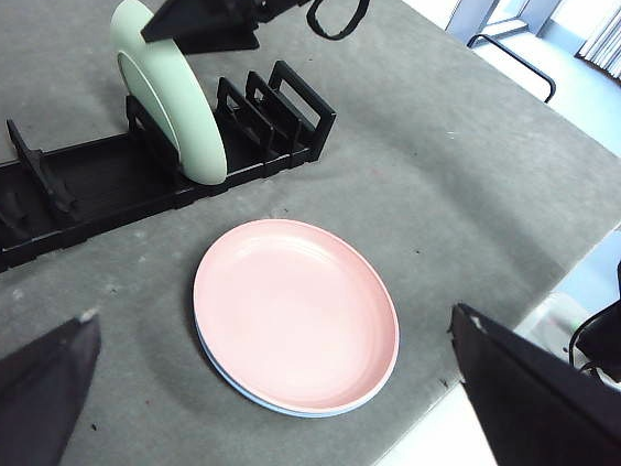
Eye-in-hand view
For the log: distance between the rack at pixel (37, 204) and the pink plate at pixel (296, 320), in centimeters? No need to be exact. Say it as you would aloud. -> twenty-eight centimetres
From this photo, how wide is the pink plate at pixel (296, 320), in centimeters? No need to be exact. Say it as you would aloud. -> twenty centimetres
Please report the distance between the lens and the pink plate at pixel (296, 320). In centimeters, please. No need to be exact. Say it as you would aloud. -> forty-nine centimetres
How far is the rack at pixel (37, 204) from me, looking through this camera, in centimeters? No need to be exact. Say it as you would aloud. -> fifty centimetres
